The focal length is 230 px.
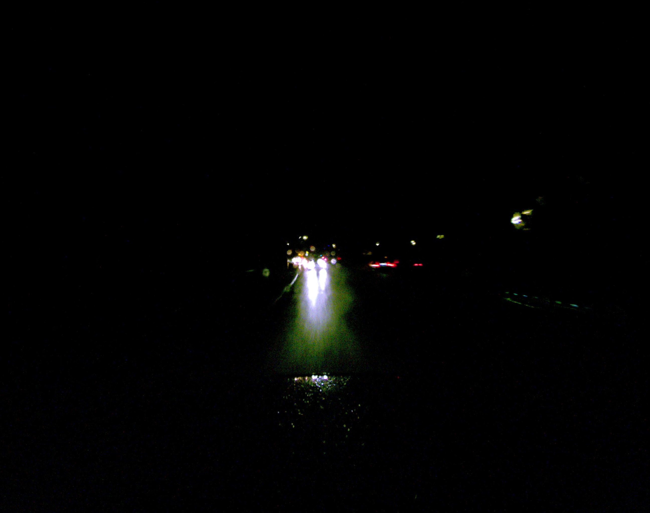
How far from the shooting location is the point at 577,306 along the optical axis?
6.78 m

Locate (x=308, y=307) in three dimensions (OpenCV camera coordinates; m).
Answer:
(-0.62, 1.64, 7.75)

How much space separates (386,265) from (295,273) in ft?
28.5

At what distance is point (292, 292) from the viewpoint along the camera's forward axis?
11.1m

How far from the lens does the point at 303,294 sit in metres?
10.6

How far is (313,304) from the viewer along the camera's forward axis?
811 cm

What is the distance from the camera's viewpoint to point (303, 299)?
9.17m

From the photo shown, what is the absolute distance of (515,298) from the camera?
26.7 feet

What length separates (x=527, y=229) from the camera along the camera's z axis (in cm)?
3699

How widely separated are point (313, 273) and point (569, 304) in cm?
1789

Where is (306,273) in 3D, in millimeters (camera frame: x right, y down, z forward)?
(-2098, 1478, 23802)

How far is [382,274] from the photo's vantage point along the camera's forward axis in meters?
20.2

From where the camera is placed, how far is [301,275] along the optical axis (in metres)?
21.0

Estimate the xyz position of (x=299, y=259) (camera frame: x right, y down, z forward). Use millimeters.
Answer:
(-8339, 181, 69957)
